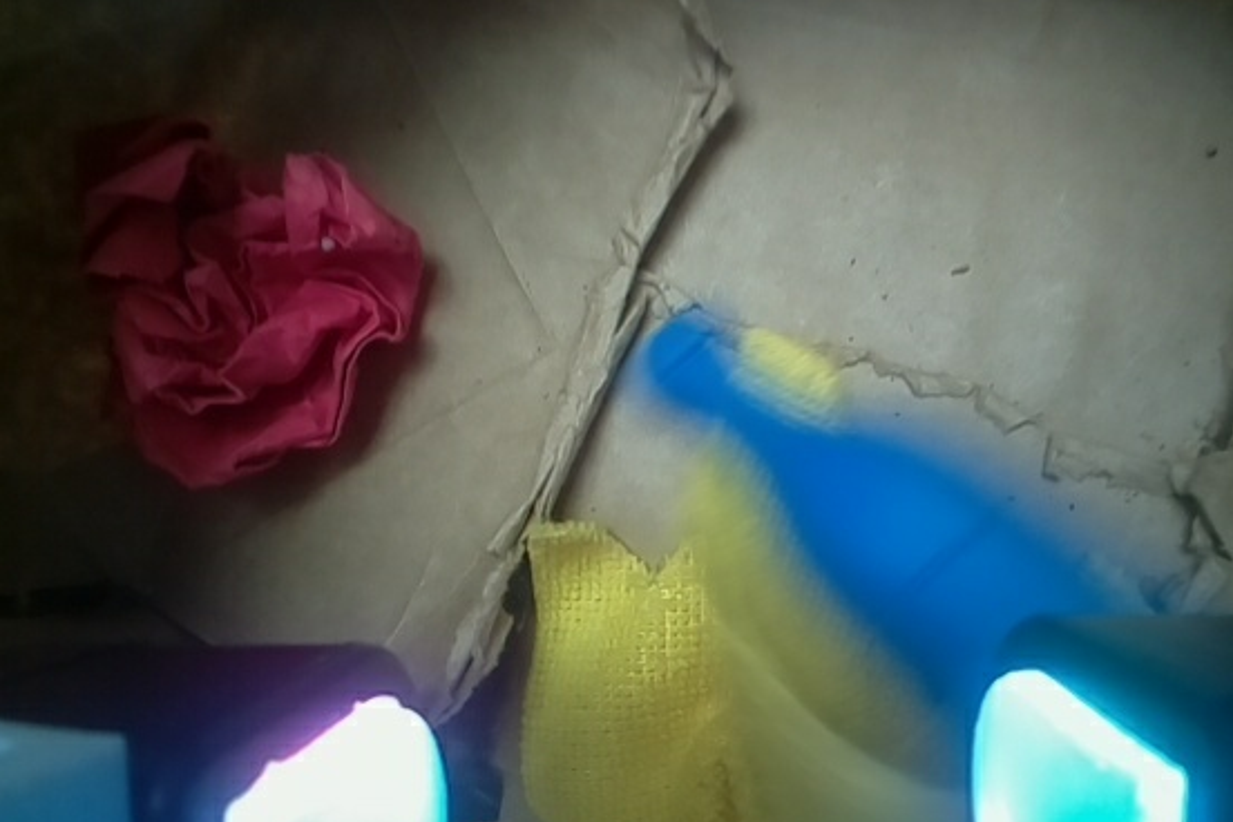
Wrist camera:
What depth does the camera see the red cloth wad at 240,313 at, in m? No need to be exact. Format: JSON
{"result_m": 0.12}
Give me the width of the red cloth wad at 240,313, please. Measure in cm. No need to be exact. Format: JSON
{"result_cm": 5}
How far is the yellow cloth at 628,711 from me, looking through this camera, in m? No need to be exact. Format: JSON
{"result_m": 0.12}
